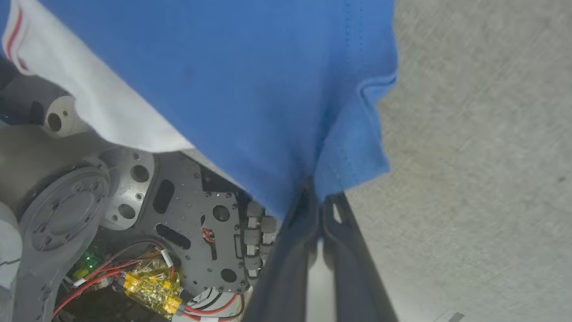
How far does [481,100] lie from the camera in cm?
11.3

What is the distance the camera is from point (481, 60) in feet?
0.348

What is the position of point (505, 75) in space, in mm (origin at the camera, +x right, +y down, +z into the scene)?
(88, -35, 106)

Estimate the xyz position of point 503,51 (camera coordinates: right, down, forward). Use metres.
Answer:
(0.084, -0.043, 0.102)

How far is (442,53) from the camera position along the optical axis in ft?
0.354

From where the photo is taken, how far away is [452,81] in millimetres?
112

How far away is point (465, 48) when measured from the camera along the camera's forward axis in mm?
105

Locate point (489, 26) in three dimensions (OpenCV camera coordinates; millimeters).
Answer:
(76, -51, 100)

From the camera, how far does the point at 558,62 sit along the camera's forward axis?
0.326ft

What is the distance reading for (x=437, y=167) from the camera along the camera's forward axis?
4.62 inches

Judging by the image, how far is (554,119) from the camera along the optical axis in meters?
0.107

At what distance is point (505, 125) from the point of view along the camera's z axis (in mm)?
113
